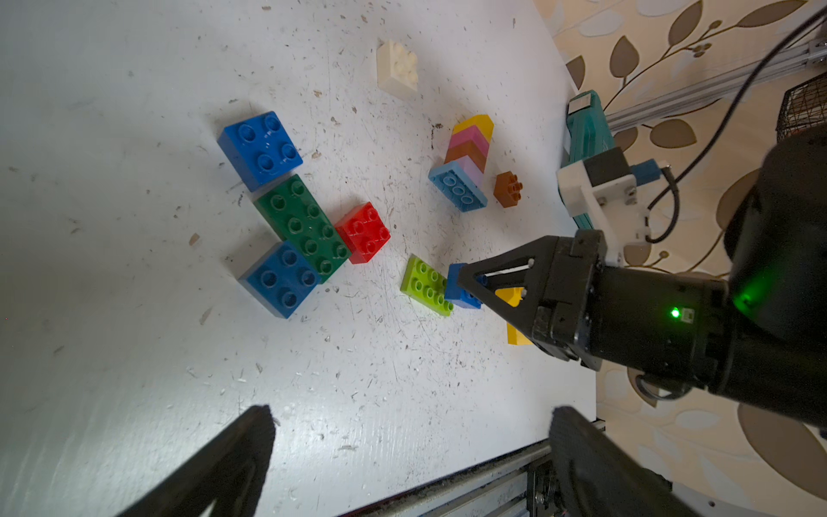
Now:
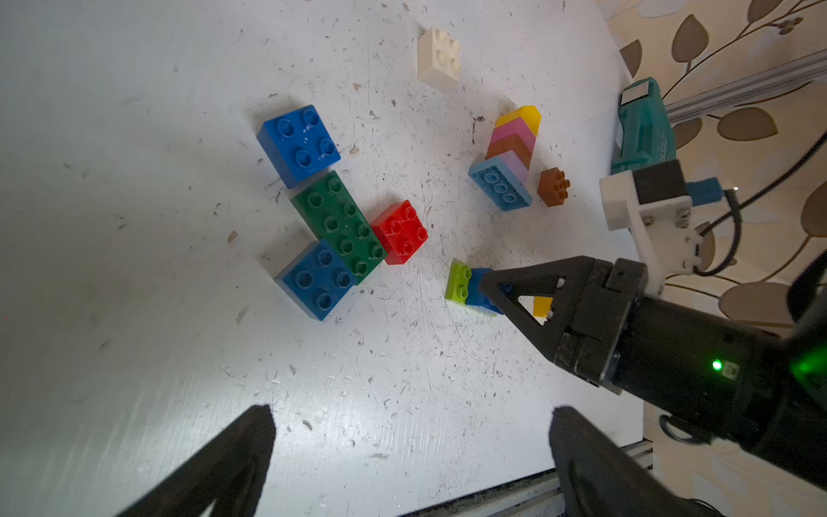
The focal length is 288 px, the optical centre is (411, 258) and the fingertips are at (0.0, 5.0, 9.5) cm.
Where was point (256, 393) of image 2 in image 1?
[222, 392]
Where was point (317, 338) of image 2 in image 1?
[283, 336]
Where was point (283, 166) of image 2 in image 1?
[245, 170]
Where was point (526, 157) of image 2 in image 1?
[481, 162]
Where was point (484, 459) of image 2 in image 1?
[450, 445]
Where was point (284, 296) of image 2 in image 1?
[249, 296]
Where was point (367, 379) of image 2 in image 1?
[334, 374]
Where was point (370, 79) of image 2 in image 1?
[330, 86]
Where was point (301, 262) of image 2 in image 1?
[265, 262]
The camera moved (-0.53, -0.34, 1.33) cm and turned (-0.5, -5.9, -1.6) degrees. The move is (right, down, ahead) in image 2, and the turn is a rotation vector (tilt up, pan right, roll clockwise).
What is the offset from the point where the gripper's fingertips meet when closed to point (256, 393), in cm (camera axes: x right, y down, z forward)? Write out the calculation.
Match in image 1: (222, 392)
Lens distortion: small
Corrected for the turn = (222, 392) rotated by (0.5, 5.9, 1.6) degrees = (259, 377)
Shift in y = 377 - 393 = -16 px
Pixels from centre = 377 - 258 = 119 px
Depth = (focal length * move down - pixels from centre * move ahead) / shift = (288 * (-0.34) - 119 * 1.33) / (-16) = (-97.92 - 158.27) / (-16) = -256.19 / (-16) = 16.0 cm
Right of the camera ~ -8.6 cm
Down from the camera ~ 7.0 cm
From the fingertips = (right, down, depth) - fingertips = (-8.6, 7.0, 16.0) - (0.0, 5.0, 9.5) = (-8.6, 2.0, 6.5) cm
Between the fingers? no
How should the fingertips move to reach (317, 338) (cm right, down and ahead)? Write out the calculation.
Match in image 1: (283, 336)
Lens distortion: small
Corrected for the turn = (283, 336) rotated by (0.5, 5.9, 1.6) degrees = (315, 327)
Shift in y = 327 - 338 = -11 px
Pixels from centre = 327 - 258 = 69 px
Depth = (focal length * move down - pixels from centre * move ahead) / shift = (288 * (-0.34) - 69 * 1.33) / (-11) = (-97.92 - 91.77) / (-11) = -189.69 / (-11) = 17.2 cm
Right of the camera ~ -5.7 cm
Down from the camera ~ 4.5 cm
From the fingertips = (right, down, depth) - fingertips = (-5.7, 4.5, 17.2) - (0.0, 5.0, 9.5) = (-5.7, -0.5, 7.7) cm
Between the fingers? no
